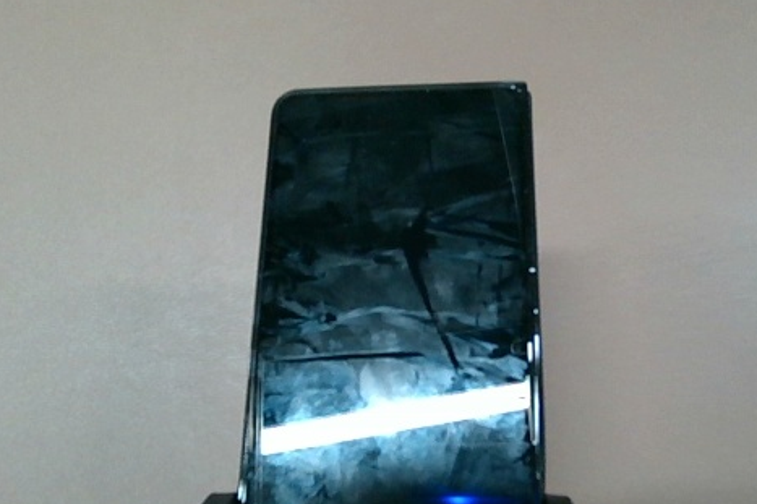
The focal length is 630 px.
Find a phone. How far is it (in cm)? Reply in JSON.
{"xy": [393, 465], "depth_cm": 14.1}
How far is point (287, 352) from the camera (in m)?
0.15
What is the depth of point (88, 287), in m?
0.28
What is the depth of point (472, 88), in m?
0.17
